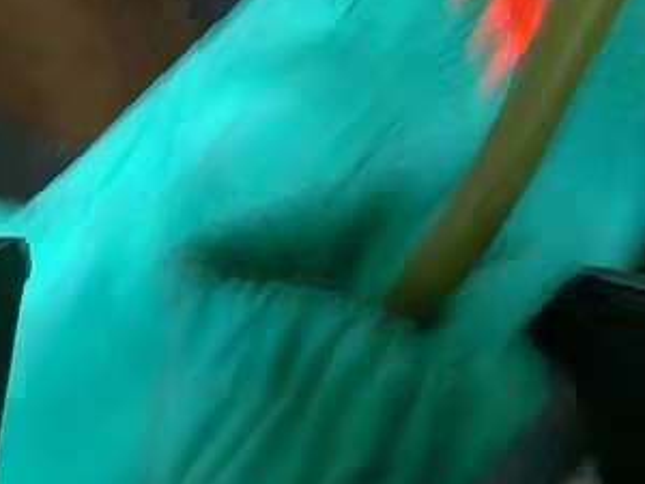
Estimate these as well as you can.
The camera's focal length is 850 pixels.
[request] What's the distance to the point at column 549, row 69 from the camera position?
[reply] approx. 9.5 centimeters
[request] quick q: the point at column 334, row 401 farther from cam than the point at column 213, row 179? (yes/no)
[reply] no
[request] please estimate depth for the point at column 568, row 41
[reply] approx. 9.5 centimeters
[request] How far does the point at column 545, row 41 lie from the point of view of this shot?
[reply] approx. 9.8 centimeters
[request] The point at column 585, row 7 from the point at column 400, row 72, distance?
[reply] approx. 2.4 centimeters
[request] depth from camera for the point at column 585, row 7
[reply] approx. 9.6 centimeters
